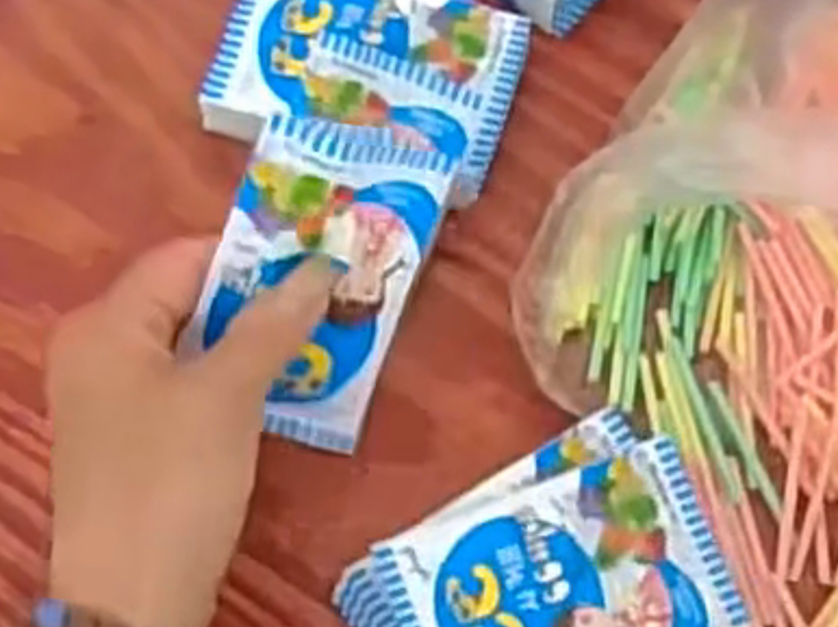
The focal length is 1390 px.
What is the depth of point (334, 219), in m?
0.418
